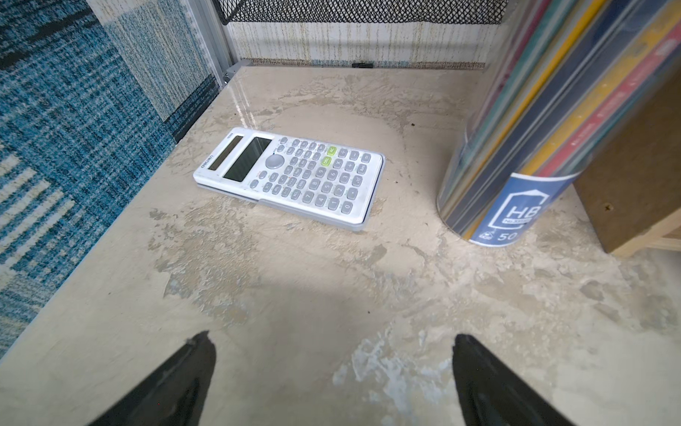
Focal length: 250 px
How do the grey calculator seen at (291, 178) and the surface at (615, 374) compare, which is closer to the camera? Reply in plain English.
When the grey calculator seen at (291, 178) and the surface at (615, 374) are compared by distance to the camera, the closer is the surface at (615, 374).
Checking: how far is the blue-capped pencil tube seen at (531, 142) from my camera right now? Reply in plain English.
From where the picture was taken, the blue-capped pencil tube seen at (531, 142) is about 0.125 meters away.
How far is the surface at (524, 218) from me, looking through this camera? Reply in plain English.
The surface at (524, 218) lies at roughly 0.163 meters from the camera.
